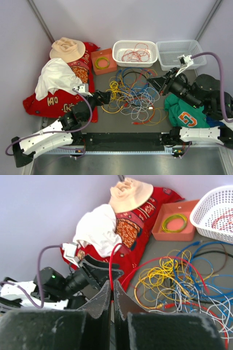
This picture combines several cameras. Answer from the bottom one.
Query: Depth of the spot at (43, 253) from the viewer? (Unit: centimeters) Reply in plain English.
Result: The depth of the spot at (43, 253) is 76.9 cm.
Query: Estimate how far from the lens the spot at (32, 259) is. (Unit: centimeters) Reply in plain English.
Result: The range from the camera to the spot at (32, 259) is 74.5 cm.
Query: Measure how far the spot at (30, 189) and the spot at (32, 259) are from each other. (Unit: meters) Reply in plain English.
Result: The Euclidean distance from the spot at (30, 189) to the spot at (32, 259) measures 0.335 m.
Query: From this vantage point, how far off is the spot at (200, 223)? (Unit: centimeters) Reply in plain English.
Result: From the lens, the spot at (200, 223) is about 64.9 cm away.
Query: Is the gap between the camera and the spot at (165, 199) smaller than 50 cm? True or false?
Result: false
